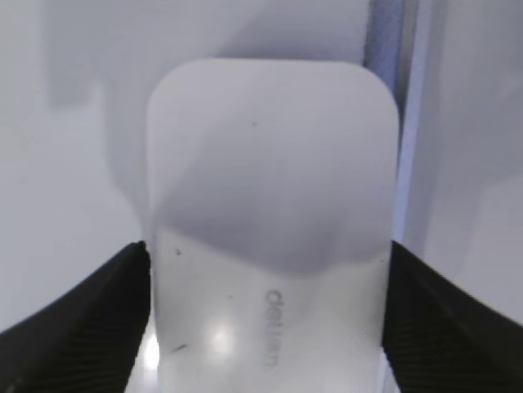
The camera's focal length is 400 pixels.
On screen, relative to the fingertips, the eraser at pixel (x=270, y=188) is higher.
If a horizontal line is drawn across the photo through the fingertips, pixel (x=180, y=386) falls below it.
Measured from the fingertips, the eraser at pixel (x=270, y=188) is 0.03 m away.
